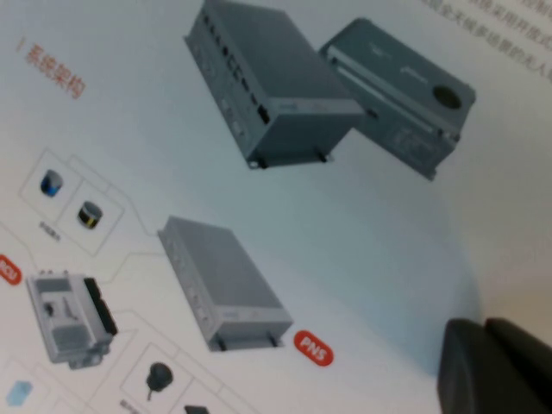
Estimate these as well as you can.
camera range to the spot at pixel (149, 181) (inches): 5.9
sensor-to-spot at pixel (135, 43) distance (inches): 5.9
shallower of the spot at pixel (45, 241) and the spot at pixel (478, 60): spot at pixel (478, 60)
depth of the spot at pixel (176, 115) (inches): 5.8
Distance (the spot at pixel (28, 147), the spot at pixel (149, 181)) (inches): 1.5
